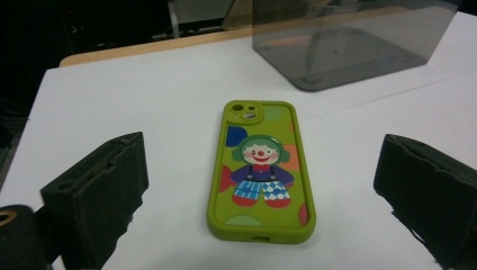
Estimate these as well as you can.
**Question:** To push the box @ (x=333, y=43) off the farther of the photo's left and right edges, which side of it do I poke, left or right?
**Answer:** Right.

**Question:** Suppose a robot must pull the box @ (x=333, y=43), not push it, so it lines up with the image centre. Which side of the box @ (x=333, y=43) should the gripper hold, left or right?
**Answer:** Left.

